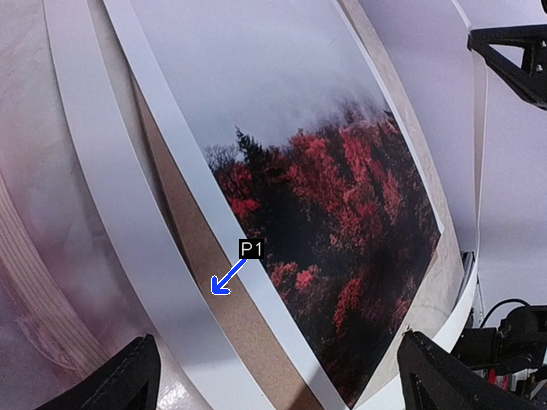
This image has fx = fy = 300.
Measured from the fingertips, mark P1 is 6.1 centimetres away.
